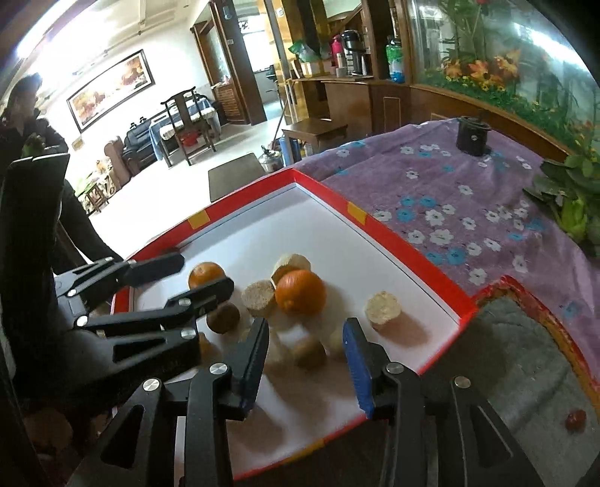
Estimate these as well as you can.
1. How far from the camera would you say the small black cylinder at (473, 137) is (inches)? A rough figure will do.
11 in.
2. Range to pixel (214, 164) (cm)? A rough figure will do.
229 cm.
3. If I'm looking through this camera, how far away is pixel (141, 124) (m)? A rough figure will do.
2.81 m.
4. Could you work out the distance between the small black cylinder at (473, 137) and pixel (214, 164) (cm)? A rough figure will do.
257 cm.
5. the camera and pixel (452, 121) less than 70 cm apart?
Yes.
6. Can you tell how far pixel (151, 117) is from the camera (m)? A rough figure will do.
2.90 m.
